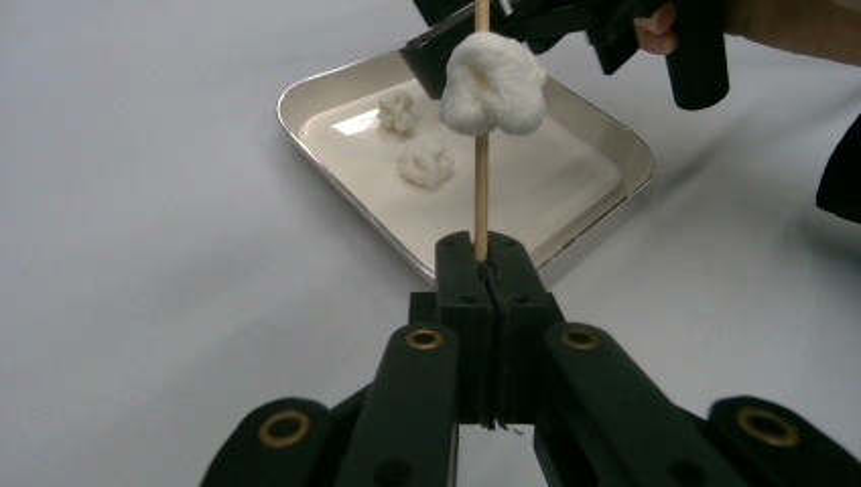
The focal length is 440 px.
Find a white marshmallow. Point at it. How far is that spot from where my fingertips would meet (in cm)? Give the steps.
Where the fingertips would meet: pixel (468, 273), depth ≈ 11.4 cm
White marshmallow: pixel (494, 72), depth ≈ 8.6 cm
Ahead = object depth - fingertip depth = 8.6 - 11.4 = -2.8 cm
Right of the fingertips ≈ 0.3 cm
Down from the fingertips ≈ -4.1 cm
Total distance = sqrt(ahead^2 + right^2 + down^2) = sqrt((-2.8)^2 + 0.3^2 + (-4.1)^2) = 5.0 cm
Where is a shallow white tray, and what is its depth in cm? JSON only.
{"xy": [569, 169], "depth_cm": 23.4}
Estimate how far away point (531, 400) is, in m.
0.075
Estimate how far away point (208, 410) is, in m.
0.138
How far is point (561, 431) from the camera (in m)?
0.066
